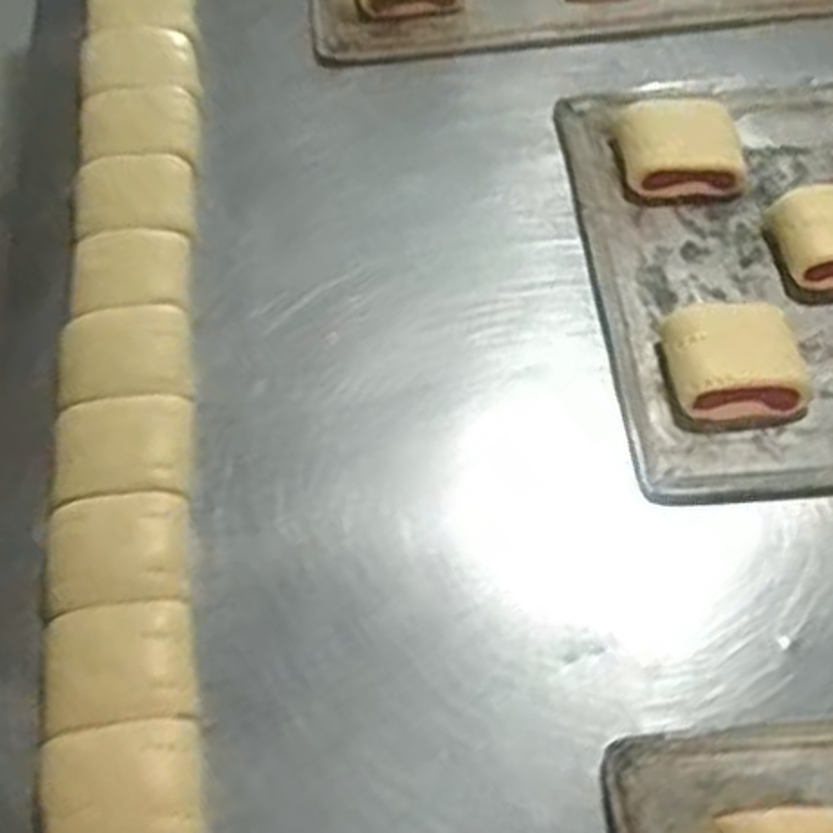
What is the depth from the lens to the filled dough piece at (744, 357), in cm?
68.0
